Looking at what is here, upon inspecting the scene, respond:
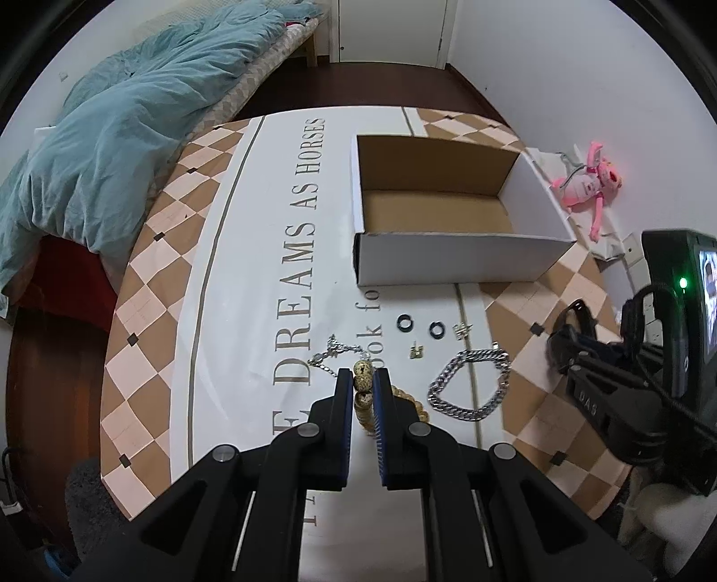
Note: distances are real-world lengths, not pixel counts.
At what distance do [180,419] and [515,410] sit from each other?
0.890 ft

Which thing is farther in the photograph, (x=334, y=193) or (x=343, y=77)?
(x=343, y=77)

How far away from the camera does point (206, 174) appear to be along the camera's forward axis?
291mm

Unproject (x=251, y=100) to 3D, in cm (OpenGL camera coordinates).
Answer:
(-65.3, 122.2, -121.5)

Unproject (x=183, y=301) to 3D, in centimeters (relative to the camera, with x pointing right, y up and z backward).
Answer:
(-16.3, 0.3, -21.7)

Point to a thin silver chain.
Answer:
(331, 351)

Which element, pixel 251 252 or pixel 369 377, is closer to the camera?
pixel 369 377

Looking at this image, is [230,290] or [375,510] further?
[230,290]

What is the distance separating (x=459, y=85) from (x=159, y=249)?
2159 mm

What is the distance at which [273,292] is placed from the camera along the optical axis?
0.224m

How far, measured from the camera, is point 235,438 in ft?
0.568

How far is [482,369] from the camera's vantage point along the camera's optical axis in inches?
7.89

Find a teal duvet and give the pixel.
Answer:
[112,130]

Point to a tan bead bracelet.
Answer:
(364, 395)

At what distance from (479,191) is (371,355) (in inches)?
8.67

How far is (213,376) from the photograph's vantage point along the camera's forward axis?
0.192 metres

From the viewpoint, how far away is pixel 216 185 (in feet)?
0.920

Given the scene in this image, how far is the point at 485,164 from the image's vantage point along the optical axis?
23.8 centimetres

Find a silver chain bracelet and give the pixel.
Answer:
(471,385)

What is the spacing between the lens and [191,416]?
6.97 inches

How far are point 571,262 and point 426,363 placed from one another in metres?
0.219

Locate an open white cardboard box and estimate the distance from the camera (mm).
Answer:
(453, 259), 193 mm
